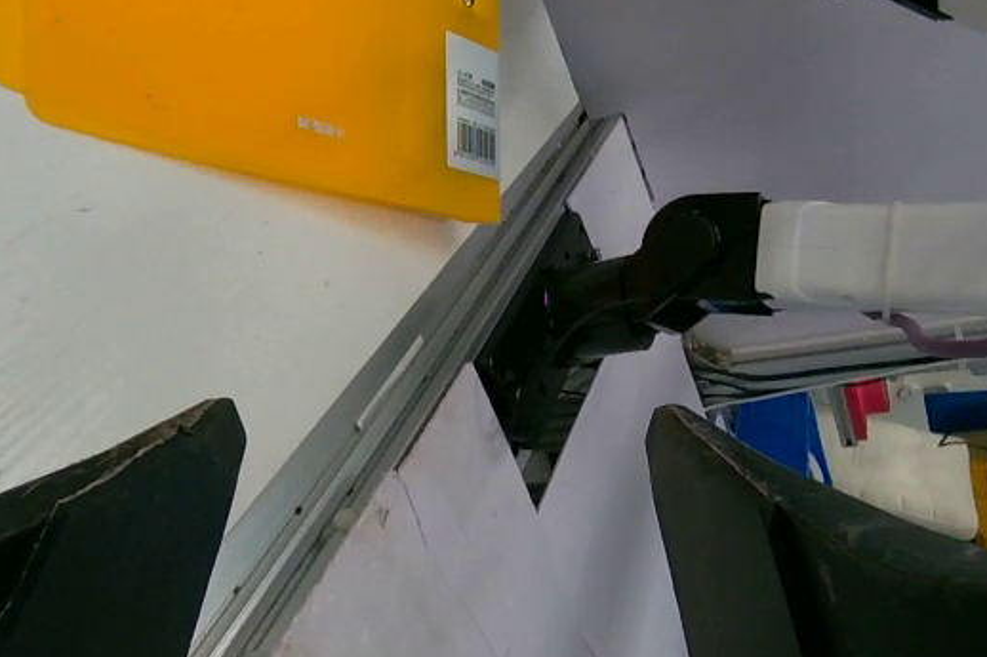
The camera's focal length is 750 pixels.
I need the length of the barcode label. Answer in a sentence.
It's about 78 millimeters long.
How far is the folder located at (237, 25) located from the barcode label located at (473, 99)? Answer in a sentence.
It's about 152 millimeters.
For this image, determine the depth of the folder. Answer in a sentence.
The depth is 302 millimeters.
